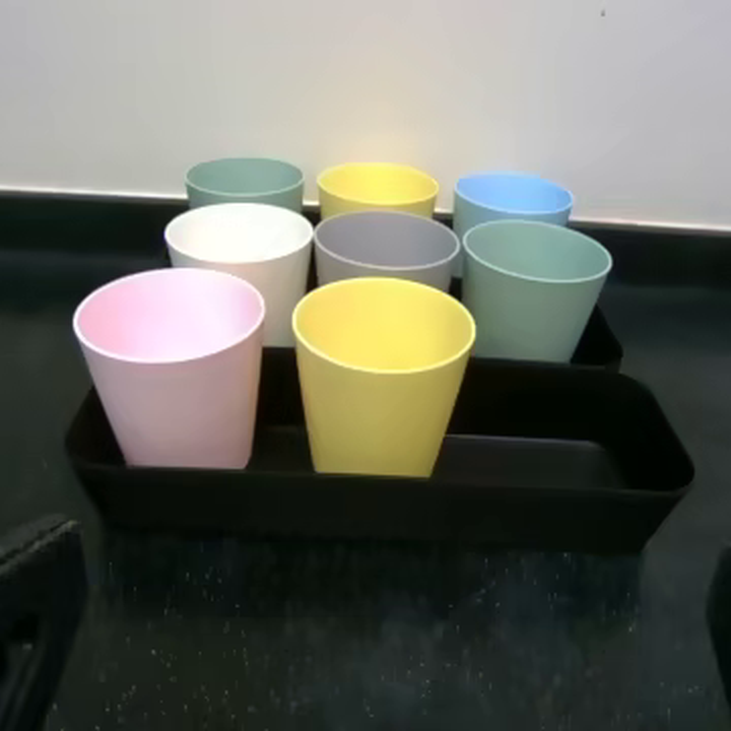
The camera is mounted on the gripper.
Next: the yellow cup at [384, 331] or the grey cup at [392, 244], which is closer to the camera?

yellow cup

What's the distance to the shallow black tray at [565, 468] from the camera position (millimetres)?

337

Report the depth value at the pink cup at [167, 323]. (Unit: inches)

11.6

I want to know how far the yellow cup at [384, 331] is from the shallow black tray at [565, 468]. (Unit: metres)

0.119

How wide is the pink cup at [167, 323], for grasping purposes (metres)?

0.066

